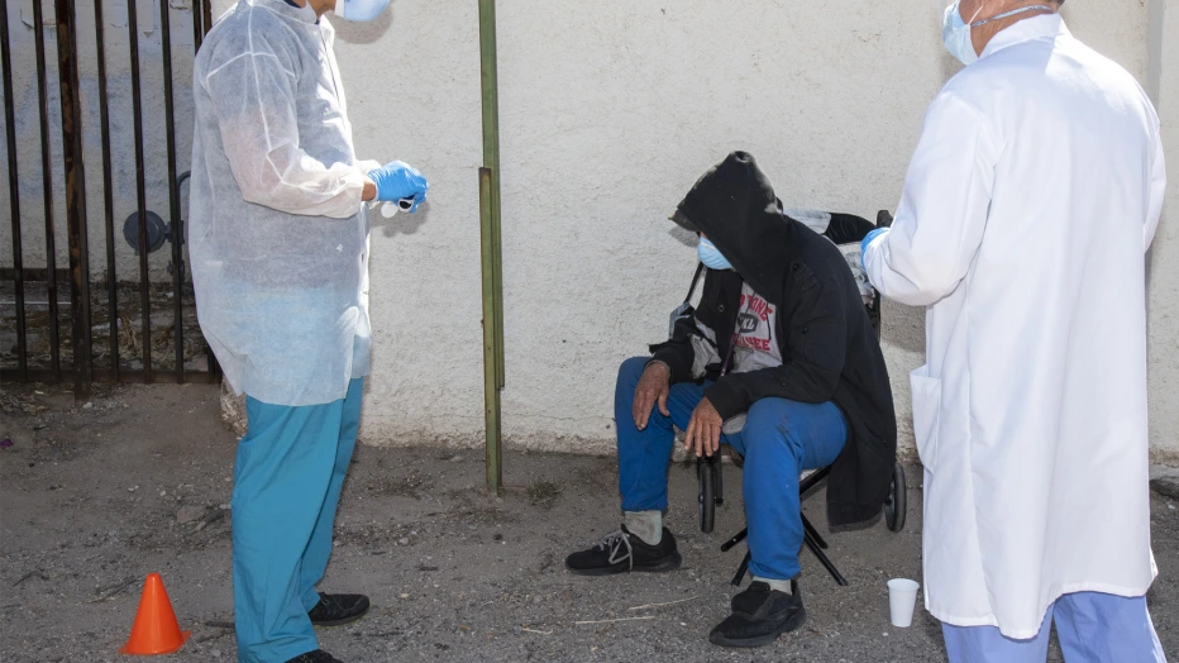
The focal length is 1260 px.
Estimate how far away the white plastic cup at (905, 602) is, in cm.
364.3
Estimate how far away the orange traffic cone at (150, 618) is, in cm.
342.4
